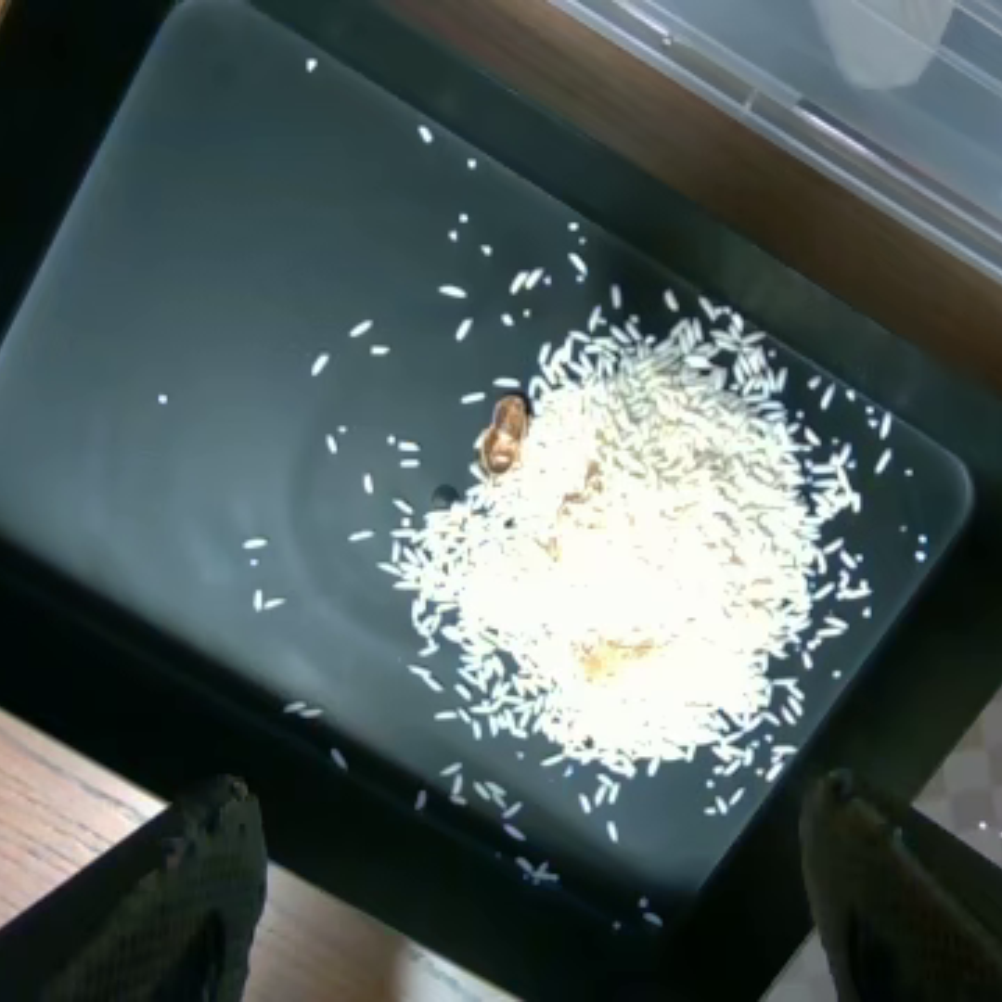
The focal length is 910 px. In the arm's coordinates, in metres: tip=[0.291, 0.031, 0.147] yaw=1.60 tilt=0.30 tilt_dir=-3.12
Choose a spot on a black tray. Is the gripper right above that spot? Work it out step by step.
Black tray: pixel (143, 418)
Spot straight below the gripper: (519, 541)
Offset right in the image: about -0.102 m
Offset up in the image: about 0.033 m
Image right, in the arm's axes = (cos(yaw), sin(yaw)) = (cos(1.60), sin(1.60)) = (-0.029, 1.000)
Image up, in the arm's axes = (-sin(yaw), cos(yaw)) = (-1.000, -0.029)
Move = offset right * image right + offset up * image up = -0.102 * (-0.029, 1.000) + 0.033 * (-1.000, -0.029) = (-0.030, -0.103) m
Target = tip + move = (0.291, 0.031) + (-0.030, -0.103) = (0.261, -0.072) m
Distance to move = sqrt((-0.030)^2 + (-0.103)^2) = 0.107 m
Lined up (within 0.02 m)? 0.107 >= 0.02, so no
